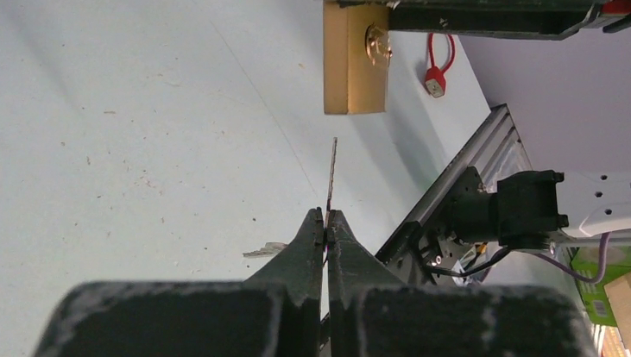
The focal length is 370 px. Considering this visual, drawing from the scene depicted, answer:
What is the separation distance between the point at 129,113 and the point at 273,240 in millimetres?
151

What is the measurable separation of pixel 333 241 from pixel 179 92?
0.237 meters

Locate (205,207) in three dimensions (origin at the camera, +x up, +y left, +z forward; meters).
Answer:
(-0.023, 0.086, 0.296)

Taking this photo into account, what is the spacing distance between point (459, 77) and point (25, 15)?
1.816 ft

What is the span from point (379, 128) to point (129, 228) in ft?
0.955

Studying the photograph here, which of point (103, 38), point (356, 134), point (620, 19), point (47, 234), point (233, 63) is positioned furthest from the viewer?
point (356, 134)

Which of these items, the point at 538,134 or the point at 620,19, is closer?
the point at 620,19

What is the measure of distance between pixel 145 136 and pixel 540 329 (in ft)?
0.943

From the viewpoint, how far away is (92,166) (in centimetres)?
25.3

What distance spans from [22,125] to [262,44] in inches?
7.98

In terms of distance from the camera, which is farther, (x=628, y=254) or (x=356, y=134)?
(x=628, y=254)

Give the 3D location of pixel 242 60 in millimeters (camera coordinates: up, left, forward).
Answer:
(107, 66, 339)

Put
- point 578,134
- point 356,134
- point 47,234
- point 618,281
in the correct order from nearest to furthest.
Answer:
point 47,234
point 356,134
point 578,134
point 618,281

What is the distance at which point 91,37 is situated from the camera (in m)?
0.264

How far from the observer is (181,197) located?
286mm

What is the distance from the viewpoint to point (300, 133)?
0.368m

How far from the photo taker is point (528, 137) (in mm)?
686

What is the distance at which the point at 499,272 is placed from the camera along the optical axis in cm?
56.5

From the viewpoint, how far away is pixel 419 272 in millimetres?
439

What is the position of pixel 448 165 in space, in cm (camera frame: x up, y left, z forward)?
(1.8, -19.3, 53.0)

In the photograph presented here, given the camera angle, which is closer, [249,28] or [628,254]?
[249,28]

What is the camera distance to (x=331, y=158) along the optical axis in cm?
38.7

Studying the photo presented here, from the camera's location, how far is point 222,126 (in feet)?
1.038
